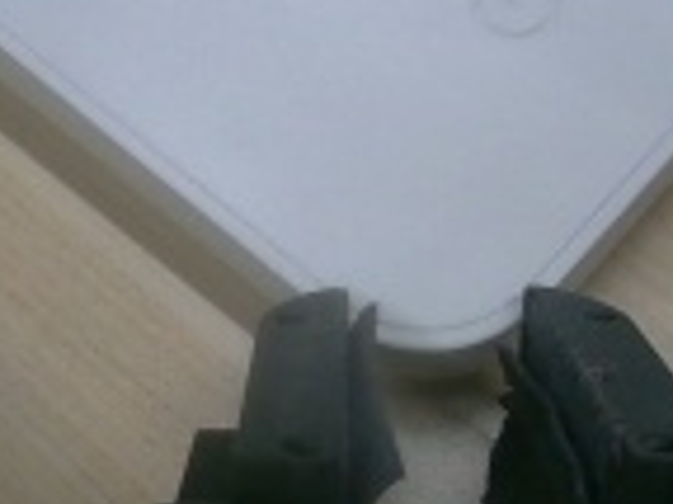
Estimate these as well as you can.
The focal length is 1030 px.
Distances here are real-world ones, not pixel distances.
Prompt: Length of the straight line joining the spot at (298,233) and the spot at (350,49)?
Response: ~2.5 cm

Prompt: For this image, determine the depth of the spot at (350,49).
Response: ~12.3 cm

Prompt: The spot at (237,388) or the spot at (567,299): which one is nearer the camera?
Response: the spot at (567,299)

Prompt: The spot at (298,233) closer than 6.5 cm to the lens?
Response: no

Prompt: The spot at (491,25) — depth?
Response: ~12.3 cm

